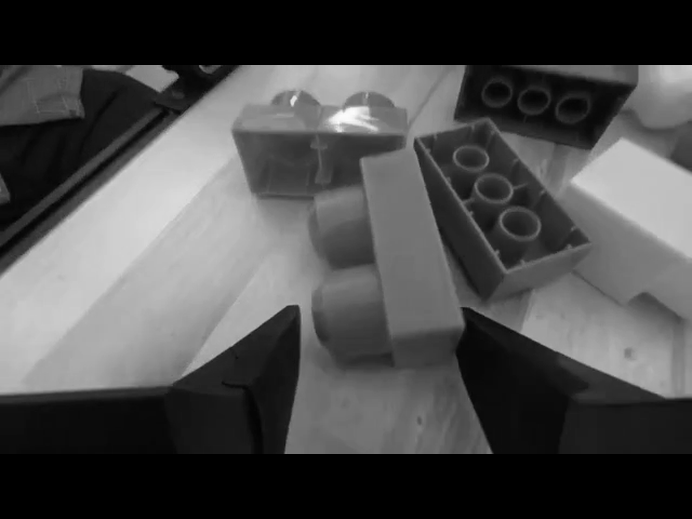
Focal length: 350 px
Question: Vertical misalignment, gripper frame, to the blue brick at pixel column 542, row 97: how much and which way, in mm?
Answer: Up by 70 mm.

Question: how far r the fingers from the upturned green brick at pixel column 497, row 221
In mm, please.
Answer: Approx. 48 mm.

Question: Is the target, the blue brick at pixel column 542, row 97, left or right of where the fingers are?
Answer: Right.

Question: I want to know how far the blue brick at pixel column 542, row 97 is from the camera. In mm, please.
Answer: Approx. 146 mm.

